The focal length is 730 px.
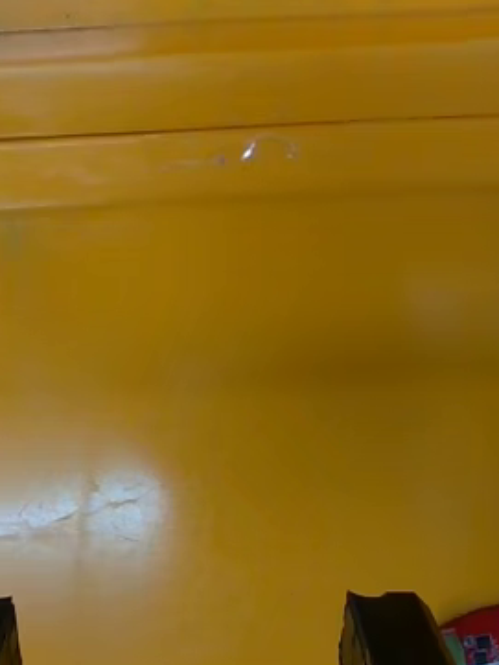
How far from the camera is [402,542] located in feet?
0.917

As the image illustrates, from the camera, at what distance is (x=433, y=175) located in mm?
156

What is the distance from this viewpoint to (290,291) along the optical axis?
0.233 meters

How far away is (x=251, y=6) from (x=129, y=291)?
0.304 ft

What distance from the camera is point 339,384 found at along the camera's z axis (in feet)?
0.816

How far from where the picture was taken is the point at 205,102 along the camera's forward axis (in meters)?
0.143

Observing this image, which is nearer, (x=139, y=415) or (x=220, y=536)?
(x=139, y=415)

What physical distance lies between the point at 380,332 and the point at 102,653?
16.9 cm

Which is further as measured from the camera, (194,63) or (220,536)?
(220,536)

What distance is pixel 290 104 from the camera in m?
0.145

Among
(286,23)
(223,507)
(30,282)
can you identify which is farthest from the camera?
(223,507)

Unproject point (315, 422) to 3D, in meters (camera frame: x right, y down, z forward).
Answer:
(0.022, 0.031, 0.254)

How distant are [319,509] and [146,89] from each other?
0.177 m

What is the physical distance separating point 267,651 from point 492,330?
0.155 meters

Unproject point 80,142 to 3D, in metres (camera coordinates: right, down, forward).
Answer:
(-0.035, -0.039, 0.145)

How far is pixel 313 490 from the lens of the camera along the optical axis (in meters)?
0.266

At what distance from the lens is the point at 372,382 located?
0.250 metres

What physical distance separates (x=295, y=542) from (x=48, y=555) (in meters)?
0.091

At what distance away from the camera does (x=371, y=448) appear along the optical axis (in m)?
0.261

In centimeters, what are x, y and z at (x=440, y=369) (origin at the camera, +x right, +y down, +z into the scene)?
(6.3, 1.2, 25.0)

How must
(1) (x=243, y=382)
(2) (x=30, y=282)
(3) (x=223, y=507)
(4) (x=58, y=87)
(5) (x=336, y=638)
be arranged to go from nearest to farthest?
(4) (x=58, y=87) < (2) (x=30, y=282) < (1) (x=243, y=382) < (3) (x=223, y=507) < (5) (x=336, y=638)

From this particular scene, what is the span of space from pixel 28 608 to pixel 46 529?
0.039 meters

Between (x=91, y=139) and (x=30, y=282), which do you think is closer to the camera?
(x=91, y=139)
